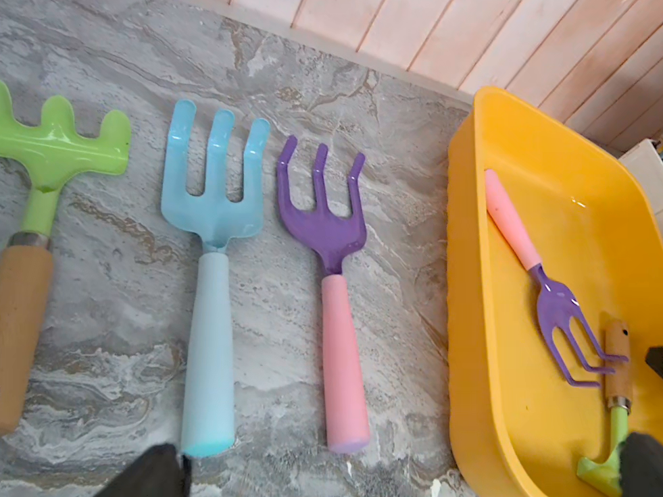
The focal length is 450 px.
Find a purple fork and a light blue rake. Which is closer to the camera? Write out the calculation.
Purple fork: at (328, 233), depth ≈ 33.9 cm
Light blue rake: at (219, 219), depth ≈ 29.9 cm
Compare the depths: 29.9 < 33.9
Closer to the camera: light blue rake
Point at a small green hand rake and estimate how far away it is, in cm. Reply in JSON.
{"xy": [53, 152], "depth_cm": 26.2}
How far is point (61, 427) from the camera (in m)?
0.21
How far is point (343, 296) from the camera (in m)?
0.30
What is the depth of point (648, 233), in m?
0.48
